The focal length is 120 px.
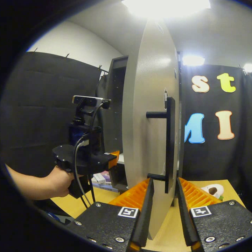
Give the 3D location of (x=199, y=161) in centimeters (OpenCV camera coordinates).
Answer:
(61.0, 36.3, 76.9)

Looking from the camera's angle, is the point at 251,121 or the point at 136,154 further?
the point at 251,121

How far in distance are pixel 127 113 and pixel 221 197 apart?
717 millimetres

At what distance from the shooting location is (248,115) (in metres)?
0.537

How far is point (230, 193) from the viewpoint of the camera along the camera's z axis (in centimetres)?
35.9

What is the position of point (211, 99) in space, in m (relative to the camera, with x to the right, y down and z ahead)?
(0.750, -0.289, 0.766)

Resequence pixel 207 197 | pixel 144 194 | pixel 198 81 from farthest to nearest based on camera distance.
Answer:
pixel 198 81
pixel 144 194
pixel 207 197

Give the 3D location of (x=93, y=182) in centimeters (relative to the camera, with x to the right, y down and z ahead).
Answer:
(-28.6, 46.1, 73.5)

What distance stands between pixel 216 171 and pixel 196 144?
365 millimetres

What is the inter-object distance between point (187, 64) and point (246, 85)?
0.693 metres

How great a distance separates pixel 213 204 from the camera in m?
0.044

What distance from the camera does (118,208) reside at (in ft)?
0.219

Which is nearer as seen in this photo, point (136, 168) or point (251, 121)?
point (136, 168)

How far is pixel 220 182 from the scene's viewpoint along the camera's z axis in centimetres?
54.0

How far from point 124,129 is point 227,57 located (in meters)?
1.836

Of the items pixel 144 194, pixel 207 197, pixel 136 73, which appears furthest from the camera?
pixel 136 73

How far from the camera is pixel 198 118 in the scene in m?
0.818

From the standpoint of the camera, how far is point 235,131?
61.7cm

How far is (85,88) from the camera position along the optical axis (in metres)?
1.270

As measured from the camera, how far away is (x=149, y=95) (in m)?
0.155

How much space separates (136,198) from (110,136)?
0.517 m

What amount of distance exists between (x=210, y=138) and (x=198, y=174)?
0.394 meters
